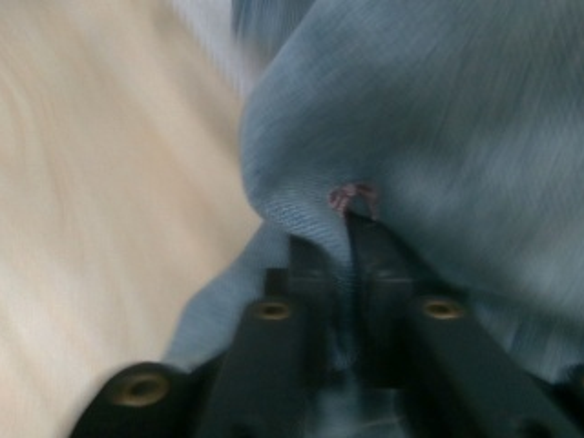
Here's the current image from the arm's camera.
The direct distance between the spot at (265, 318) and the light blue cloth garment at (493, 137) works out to 6.1 cm.
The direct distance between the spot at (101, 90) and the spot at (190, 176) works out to 5.5 cm.
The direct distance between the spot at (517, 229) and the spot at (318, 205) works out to 4.4 cm.
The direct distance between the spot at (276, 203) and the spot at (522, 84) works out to 5.6 cm.
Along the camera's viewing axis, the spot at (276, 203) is 9.1 cm out.
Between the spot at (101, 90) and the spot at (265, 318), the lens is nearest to the spot at (265, 318).
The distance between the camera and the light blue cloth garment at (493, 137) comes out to 8.4 cm.
